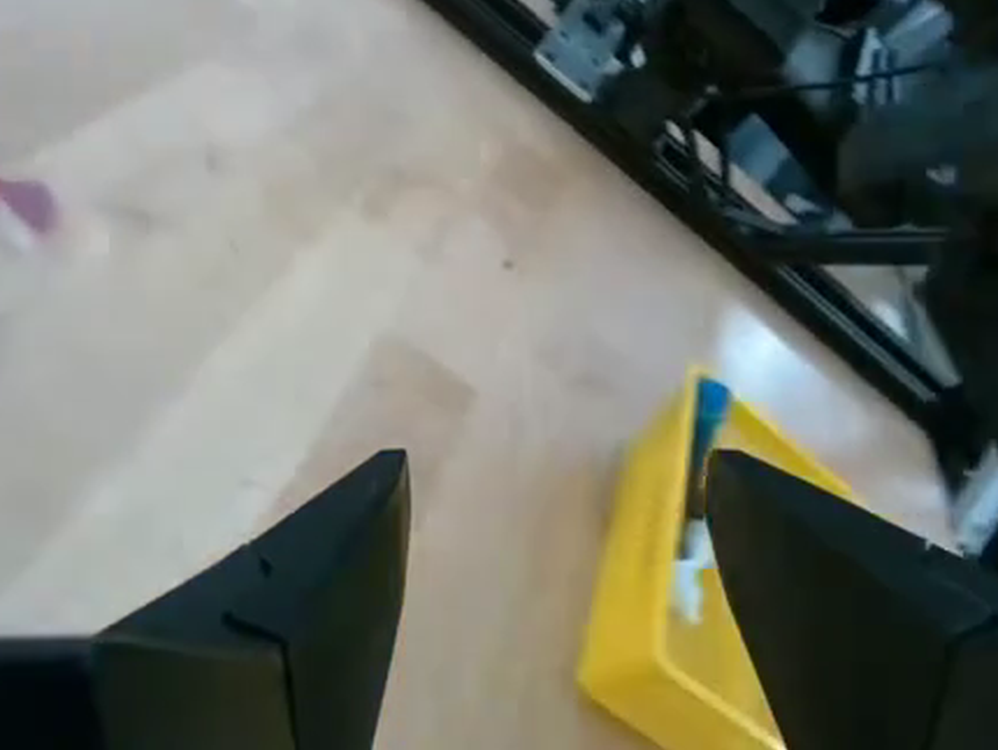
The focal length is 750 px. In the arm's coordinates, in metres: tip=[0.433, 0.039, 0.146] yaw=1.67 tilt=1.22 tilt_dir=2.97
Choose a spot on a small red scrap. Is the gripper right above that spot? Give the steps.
Small red scrap: pixel (5, 193)
Where the gripper would land: (196, 743)
Gap right in the image ≈ -0.111 m
Gap up in the image ≈ 0.150 m
Image right, in the arm's axes = (cos(yaw), sin(yaw)) = (cos(1.67), sin(1.67)) = (-0.099, 0.995)
Image up, in the arm's axes = (-sin(yaw), cos(yaw)) = (-0.995, -0.099)
Move = gap right · image right + gap up · image up = -0.111 · (-0.099, 0.995) + 0.150 · (-0.995, -0.099) = (-0.138, -0.125) m
New position = tip + move = (0.433, 0.039) + (-0.138, -0.125) = (0.295, -0.086) m
Distance to move = √((-0.138)² + (-0.125)²) = 0.186 m
Lined up (within 0.02 m)? 0.186 ≥ 0.02, so no
